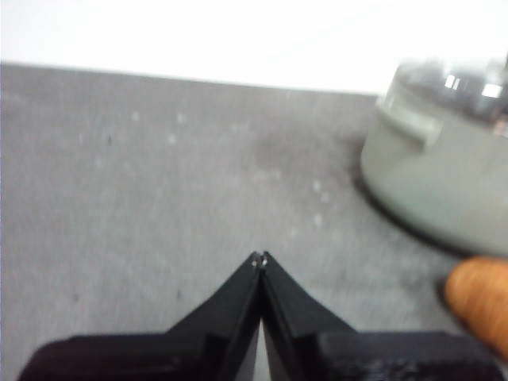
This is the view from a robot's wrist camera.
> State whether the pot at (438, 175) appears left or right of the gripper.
right
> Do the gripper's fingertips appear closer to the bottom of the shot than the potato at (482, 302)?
no
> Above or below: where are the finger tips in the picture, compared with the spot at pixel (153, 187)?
below
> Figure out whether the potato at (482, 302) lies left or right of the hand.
right
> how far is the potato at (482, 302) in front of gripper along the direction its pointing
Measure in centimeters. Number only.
11.7
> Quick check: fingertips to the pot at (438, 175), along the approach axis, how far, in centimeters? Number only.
20.8
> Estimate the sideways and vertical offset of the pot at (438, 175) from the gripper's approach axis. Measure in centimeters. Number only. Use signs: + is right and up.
(16.8, -3.4)
